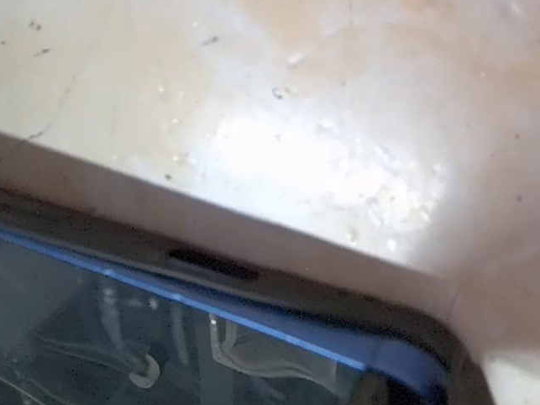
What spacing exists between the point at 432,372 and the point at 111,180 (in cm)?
6.9

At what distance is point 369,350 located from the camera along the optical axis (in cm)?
9.8

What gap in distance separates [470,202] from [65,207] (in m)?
0.085

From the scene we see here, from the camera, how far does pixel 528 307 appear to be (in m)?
0.088

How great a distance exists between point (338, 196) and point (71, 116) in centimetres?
5.3

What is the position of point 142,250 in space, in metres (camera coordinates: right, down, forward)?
(-0.022, 0.007, 0.119)

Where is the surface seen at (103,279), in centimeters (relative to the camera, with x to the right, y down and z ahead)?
(-3.0, 1.3, 12.8)

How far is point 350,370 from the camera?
0.352 ft

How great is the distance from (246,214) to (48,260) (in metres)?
0.047

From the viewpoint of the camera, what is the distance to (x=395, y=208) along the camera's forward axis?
0.091m

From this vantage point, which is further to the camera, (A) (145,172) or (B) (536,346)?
(A) (145,172)

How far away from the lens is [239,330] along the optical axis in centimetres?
11.6

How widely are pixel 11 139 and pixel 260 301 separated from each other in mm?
60

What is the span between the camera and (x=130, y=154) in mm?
114

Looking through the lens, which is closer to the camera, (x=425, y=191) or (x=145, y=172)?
(x=425, y=191)

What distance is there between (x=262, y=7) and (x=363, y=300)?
50 mm

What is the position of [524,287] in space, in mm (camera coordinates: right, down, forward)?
(41, 13, 87)

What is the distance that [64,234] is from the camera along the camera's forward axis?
12.5 cm

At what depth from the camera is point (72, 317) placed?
140 mm

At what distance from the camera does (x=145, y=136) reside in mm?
110
